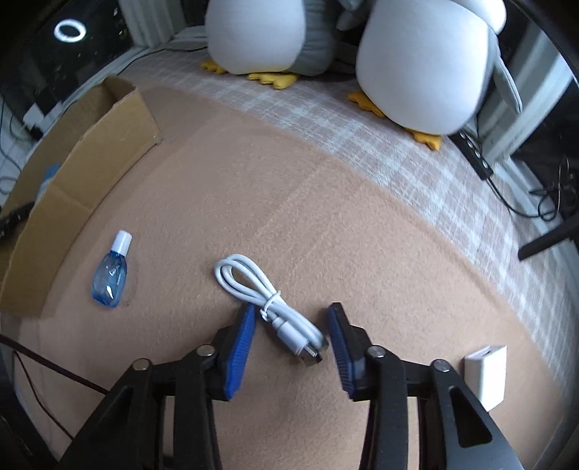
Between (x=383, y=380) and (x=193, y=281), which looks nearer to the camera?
(x=383, y=380)

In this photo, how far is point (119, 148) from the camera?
0.434ft

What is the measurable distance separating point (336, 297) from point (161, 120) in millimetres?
245

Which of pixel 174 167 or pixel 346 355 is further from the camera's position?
pixel 174 167

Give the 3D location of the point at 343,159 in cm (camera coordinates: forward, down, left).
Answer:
(16.2, -7.2, -4.2)

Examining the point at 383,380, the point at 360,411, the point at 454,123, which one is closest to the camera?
the point at 383,380

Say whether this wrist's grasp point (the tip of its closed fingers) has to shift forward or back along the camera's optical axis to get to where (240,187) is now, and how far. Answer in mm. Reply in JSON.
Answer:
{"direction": "forward", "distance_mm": 22}

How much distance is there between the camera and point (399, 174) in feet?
0.520

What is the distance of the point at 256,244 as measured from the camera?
0.454 feet

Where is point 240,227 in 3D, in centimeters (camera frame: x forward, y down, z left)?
(14.2, -1.5, 3.3)

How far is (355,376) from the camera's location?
0.068 meters

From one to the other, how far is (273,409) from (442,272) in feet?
0.470

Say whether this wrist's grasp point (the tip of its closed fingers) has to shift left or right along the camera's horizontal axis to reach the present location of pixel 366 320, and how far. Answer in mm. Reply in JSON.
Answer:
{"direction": "right", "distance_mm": 44}

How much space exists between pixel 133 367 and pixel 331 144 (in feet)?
0.631

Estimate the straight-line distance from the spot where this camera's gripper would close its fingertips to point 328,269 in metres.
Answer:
0.034

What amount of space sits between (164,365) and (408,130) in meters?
0.254

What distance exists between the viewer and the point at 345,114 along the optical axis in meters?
0.180

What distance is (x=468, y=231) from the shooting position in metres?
0.144

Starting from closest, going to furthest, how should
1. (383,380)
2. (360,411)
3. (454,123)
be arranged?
(383,380)
(360,411)
(454,123)

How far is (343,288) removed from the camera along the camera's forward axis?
0.426 ft

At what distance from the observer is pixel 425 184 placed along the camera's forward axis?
6.16 inches

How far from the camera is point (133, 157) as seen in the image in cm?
15.2

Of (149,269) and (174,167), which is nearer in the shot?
(149,269)

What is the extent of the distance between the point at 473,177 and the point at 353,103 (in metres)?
0.147

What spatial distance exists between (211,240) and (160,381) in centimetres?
9.6

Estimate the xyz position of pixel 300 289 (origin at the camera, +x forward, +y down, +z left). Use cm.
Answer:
(13.0, 2.2, -0.6)

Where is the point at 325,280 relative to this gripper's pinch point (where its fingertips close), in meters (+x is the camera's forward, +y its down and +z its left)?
(0.002, -0.019, -0.019)
